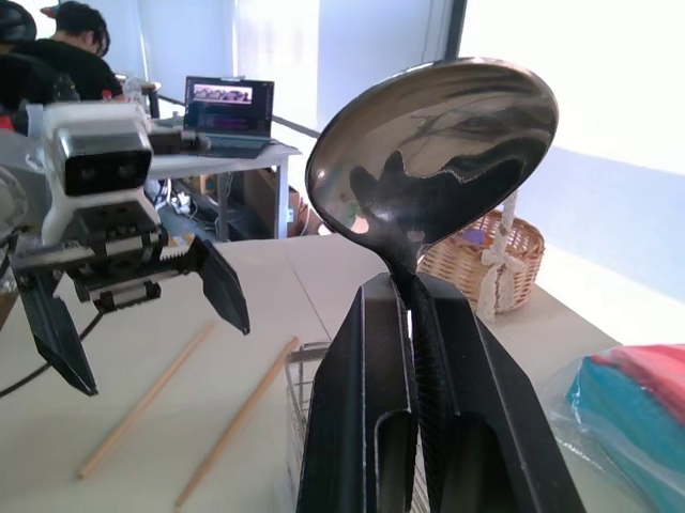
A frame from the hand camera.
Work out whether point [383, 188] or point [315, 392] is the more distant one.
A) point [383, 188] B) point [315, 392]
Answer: A
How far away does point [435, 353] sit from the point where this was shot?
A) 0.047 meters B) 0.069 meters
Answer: B
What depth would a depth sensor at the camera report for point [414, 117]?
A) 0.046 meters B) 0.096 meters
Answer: B
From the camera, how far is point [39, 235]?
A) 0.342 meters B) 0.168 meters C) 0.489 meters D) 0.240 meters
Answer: D
